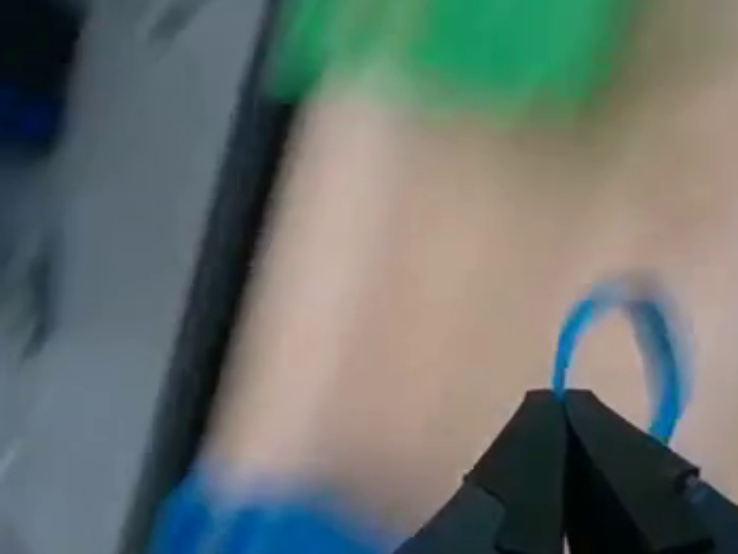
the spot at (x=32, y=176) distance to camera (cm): 246
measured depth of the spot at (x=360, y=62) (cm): 27
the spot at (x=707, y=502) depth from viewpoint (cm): 6
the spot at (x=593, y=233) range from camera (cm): 24
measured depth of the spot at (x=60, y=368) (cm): 223
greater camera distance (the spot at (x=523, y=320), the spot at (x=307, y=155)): spot at (x=307, y=155)
